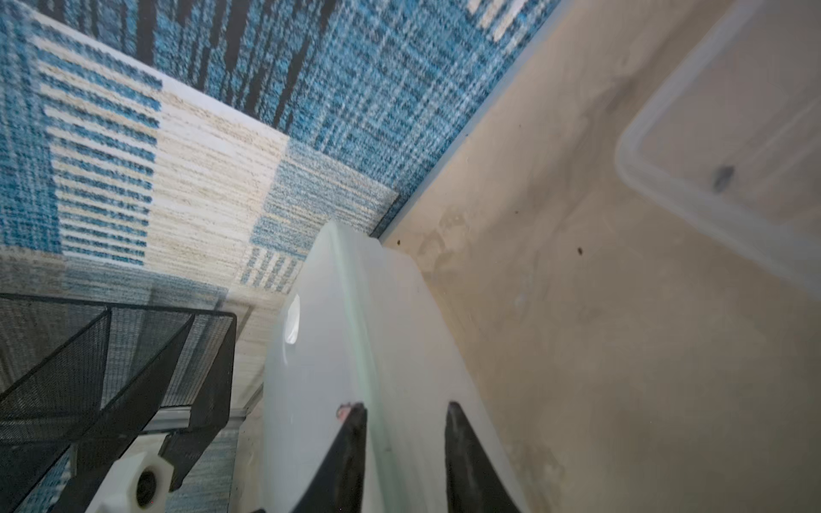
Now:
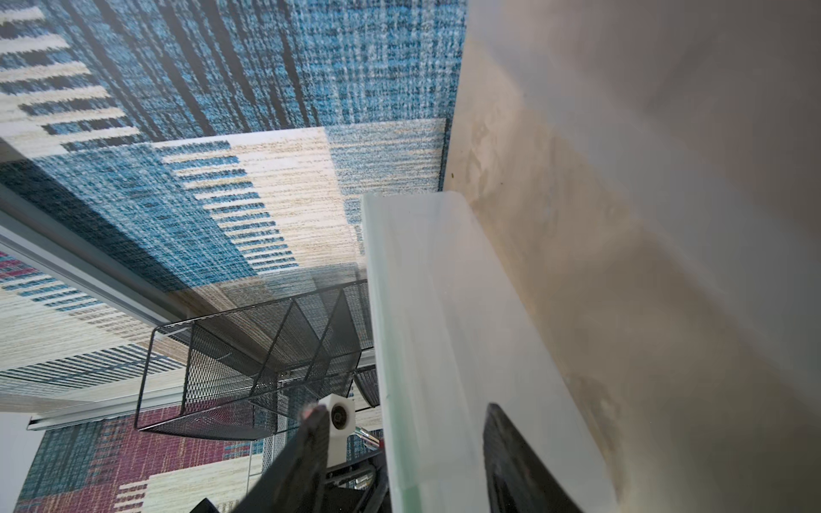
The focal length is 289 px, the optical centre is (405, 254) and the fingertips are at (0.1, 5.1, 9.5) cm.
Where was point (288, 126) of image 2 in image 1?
[252, 114]
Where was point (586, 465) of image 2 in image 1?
out of view
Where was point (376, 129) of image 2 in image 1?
[338, 169]
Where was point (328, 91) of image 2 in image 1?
[315, 112]
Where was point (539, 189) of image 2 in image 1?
[513, 282]
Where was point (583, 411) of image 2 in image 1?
[521, 477]
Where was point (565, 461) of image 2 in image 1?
out of view
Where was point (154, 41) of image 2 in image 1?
out of view
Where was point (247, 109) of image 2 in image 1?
[217, 70]
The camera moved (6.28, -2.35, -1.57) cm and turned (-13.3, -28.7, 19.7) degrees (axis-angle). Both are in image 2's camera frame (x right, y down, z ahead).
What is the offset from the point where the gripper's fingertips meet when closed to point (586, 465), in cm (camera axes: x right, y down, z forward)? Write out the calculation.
Match in image 1: out of view, so can't triangulate
Depth ≈ 10.2 cm
Right of the camera ≈ 6.4 cm
Down from the camera ≈ 7.0 cm
From the fingertips = (right, down, depth) − fingertips = (6.4, 7.0, 10.2) − (0.1, 5.1, 9.5) = (6.3, 1.9, 0.7) cm
Would the fingertips close on that exact spot? no
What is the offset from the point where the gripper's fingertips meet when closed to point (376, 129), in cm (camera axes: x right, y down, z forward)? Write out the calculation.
Match in image 1: (338, 169)
Lens distortion: small
With the camera's turn undone = (338, 169) rotated by (13.3, 28.7, -19.7) degrees = (444, 96)
Parallax in x = 444 − 376 = 68 px
Pixels from centre = 444 − 405 = 39 px
Depth = (focal length × move right − pixels from centre × move ahead) / parallax = (289 × 6.28 − 39 × (-1.57)) / 68 = (1814.92 − (-61.23)) / 68 = 1876.15 / 68 = 27.6 cm
Right of the camera ≈ -2.8 cm
Down from the camera ≈ -11.1 cm
From the fingertips = (right, down, depth) − fingertips = (-2.8, -11.1, 27.6) − (0.1, 5.1, 9.5) = (-2.9, -16.2, 18.1) cm
Would the fingertips close on that exact spot? no
